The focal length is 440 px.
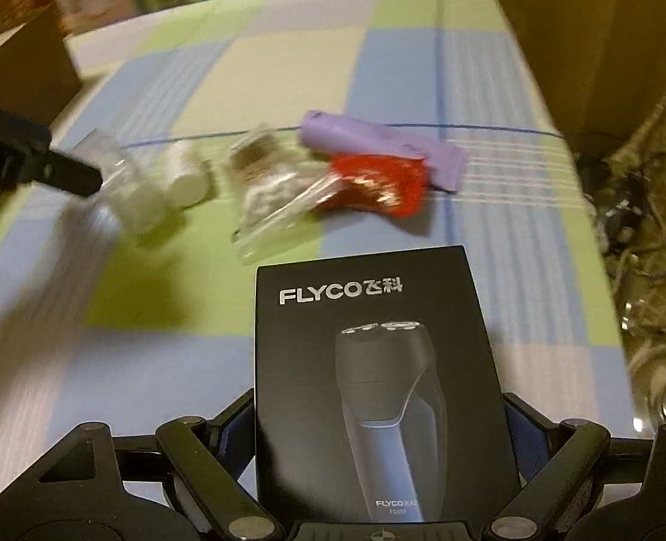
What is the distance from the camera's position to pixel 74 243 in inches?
11.62

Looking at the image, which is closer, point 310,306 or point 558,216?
point 310,306

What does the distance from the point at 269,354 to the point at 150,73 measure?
421mm

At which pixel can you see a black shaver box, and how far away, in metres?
(375, 387), 0.119 metres

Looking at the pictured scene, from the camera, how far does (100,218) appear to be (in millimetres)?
305

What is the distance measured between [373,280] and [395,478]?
6.1 cm

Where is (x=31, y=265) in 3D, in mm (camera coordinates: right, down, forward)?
(-233, -7, 290)

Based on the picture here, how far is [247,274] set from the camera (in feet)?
0.84

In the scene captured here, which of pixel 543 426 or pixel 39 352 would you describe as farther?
pixel 39 352

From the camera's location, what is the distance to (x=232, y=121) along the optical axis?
1.138 feet

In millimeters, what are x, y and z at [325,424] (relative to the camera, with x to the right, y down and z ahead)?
(-2, 41, 115)

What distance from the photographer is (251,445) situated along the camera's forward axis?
117 millimetres

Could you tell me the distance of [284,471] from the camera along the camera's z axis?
0.11m

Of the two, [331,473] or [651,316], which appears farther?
[651,316]

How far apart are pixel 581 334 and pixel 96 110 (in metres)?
0.47

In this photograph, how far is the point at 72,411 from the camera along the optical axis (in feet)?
0.72

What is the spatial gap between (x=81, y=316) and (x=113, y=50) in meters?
0.41

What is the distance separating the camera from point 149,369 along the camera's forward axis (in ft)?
0.75
